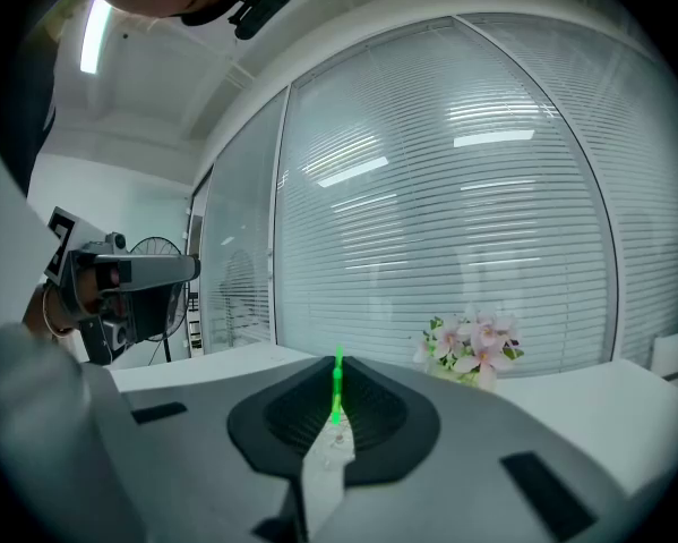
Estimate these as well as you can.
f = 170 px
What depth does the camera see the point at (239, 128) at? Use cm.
106.4 cm.

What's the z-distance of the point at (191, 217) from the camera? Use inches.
69.7 in.

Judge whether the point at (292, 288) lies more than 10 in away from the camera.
Yes.

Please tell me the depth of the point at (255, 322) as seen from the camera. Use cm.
72.4 cm.

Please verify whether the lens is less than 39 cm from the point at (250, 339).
No.

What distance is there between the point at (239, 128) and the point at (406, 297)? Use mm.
1734 mm.

